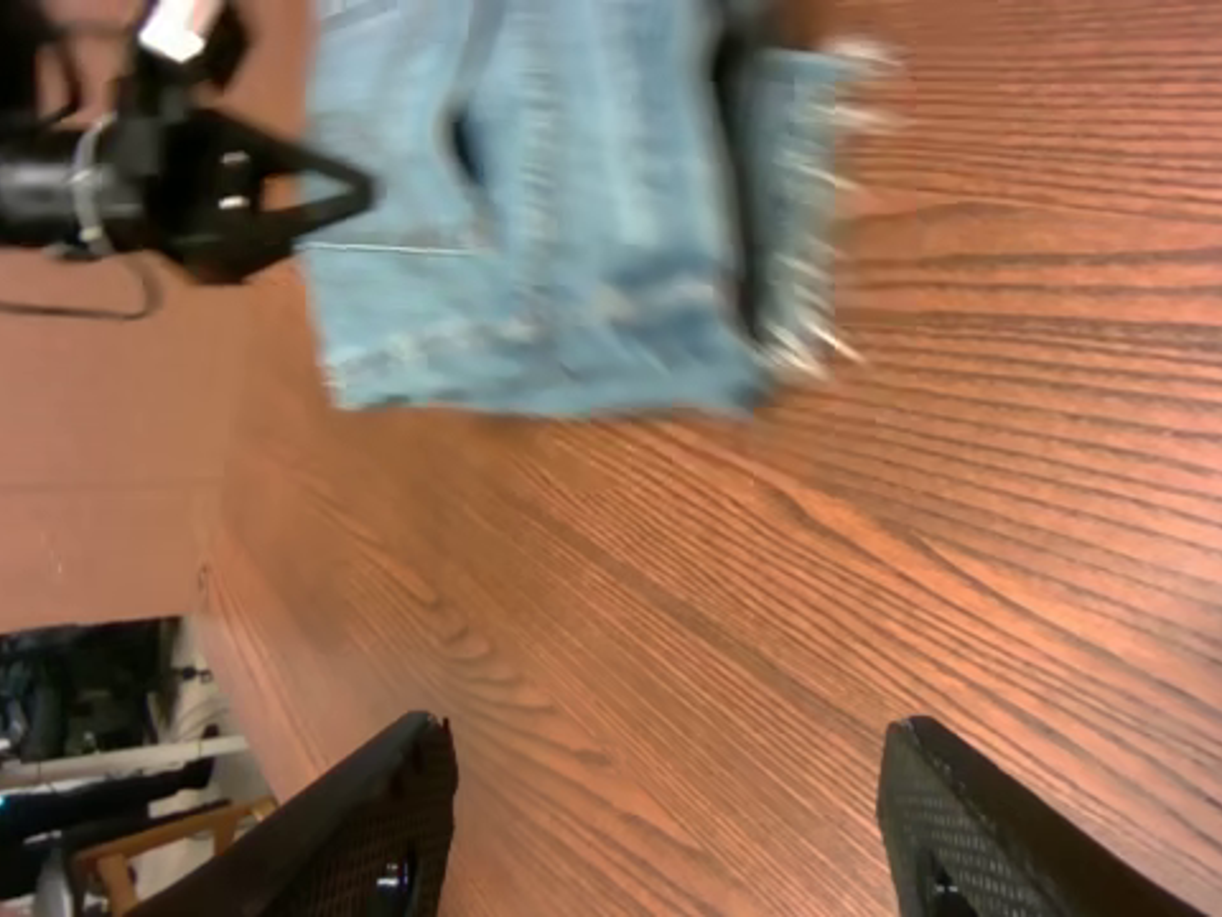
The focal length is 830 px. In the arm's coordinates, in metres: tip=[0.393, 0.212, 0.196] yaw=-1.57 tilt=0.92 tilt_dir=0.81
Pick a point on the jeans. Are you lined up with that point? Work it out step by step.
Jeans: pixel (548, 233)
Going straight down, the gripper lands at: (1146, 652)
Gap right in the picture: about -0.223 m
Gap up in the picture: about 0.180 m
Picture right, in the arm's axes = (cos(yaw), sin(yaw)) = (cos(-1.57), sin(-1.57)) = (0.001, -1.000)
Picture up, in the arm's axes = (-sin(yaw), cos(yaw)) = (1.000, 0.001)
Move = gap right * picture right + gap up * picture up = -0.223 * (0.001, -1.000) + 0.180 * (1.000, 0.001) = (0.180, 0.223) m
New position = tip + move = (0.393, 0.212) + (0.180, 0.223) = (0.573, 0.435) m
Length of the move = sqrt(0.180^2 + 0.223^2) = 0.287 m
Lined up (within 0.02 m)? 0.287 >= 0.02, so no
